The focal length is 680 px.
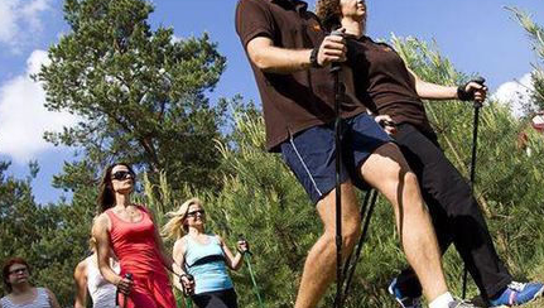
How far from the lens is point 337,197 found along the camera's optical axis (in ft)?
9.60

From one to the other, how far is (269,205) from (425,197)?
13.8 ft

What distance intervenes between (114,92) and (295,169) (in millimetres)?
19106

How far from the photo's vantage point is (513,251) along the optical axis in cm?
730

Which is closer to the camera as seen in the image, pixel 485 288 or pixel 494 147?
pixel 485 288

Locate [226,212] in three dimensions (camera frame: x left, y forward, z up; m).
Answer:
(0.60, 8.92, -0.77)

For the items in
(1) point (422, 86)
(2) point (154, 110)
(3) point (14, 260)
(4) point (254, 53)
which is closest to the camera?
(4) point (254, 53)

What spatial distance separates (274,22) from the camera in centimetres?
326

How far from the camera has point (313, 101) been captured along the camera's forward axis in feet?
10.4

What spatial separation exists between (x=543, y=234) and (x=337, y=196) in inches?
209

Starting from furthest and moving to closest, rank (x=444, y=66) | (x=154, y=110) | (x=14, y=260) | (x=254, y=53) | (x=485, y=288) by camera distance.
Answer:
(x=154, y=110)
(x=444, y=66)
(x=14, y=260)
(x=485, y=288)
(x=254, y=53)

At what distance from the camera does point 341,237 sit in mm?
2977

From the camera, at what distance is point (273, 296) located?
822 cm

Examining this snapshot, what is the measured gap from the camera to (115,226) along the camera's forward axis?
16.2ft

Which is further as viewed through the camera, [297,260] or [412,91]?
[297,260]

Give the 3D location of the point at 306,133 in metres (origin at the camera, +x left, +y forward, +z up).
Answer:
(-0.16, 3.12, 0.10)

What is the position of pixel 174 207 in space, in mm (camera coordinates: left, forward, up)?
(1612, 11277, -887)

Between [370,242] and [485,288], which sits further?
[370,242]

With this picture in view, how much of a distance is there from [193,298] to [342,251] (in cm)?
299

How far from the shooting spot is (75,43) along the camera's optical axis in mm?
22245

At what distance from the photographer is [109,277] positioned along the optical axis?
14.9 feet

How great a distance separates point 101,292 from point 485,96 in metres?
3.32

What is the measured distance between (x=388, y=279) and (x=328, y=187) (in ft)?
17.9
